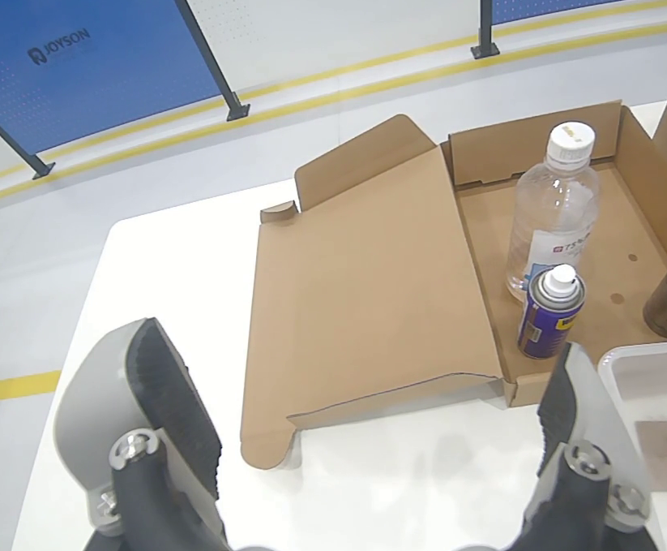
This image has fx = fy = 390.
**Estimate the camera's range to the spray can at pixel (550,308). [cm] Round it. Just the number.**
29

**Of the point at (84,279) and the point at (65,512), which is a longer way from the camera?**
point at (84,279)

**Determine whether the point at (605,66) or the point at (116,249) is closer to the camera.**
point at (116,249)

